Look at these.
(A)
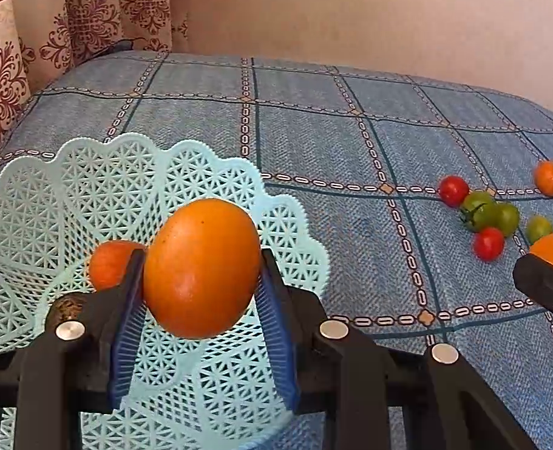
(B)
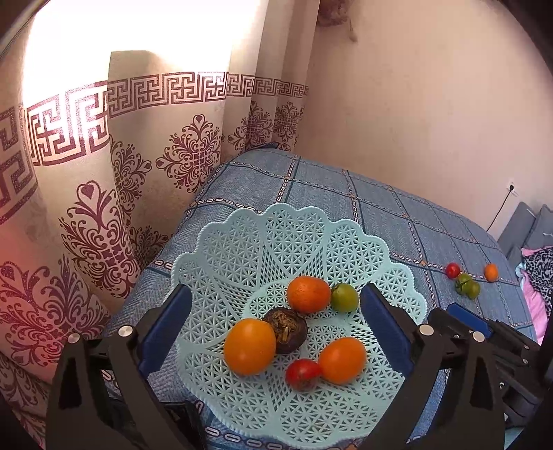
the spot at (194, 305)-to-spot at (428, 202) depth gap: 33.4 centimetres
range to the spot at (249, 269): 20.6 centimetres
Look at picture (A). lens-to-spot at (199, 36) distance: 103.6 centimetres
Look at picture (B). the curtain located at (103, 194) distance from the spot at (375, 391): 25.5 centimetres
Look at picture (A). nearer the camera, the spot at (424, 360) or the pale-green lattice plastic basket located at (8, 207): the spot at (424, 360)
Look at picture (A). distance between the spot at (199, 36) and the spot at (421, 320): 107.9 centimetres
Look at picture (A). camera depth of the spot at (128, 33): 65.1 centimetres
